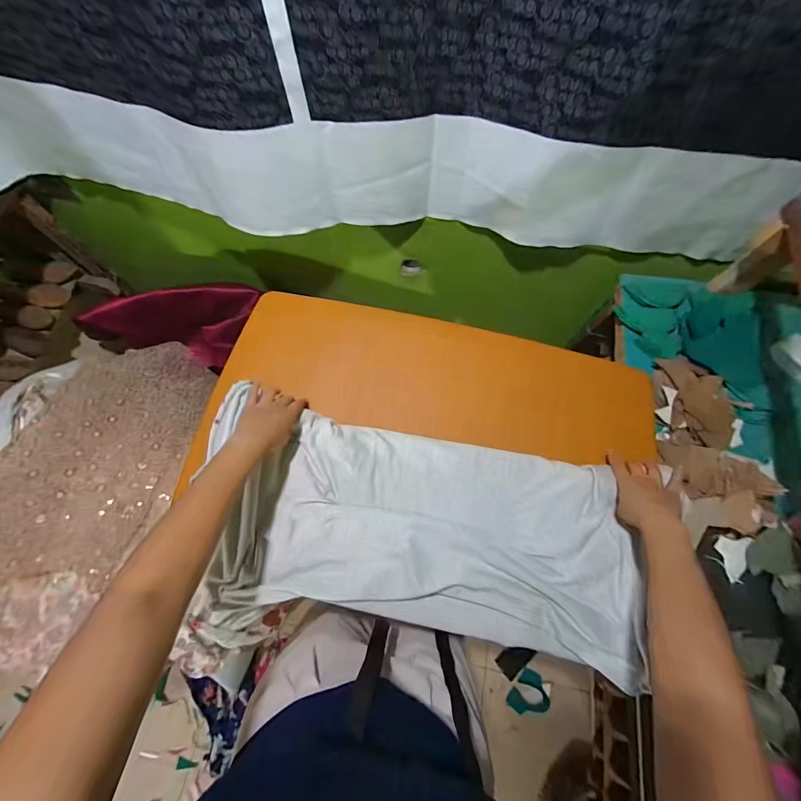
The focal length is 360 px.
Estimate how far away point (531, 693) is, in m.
1.078
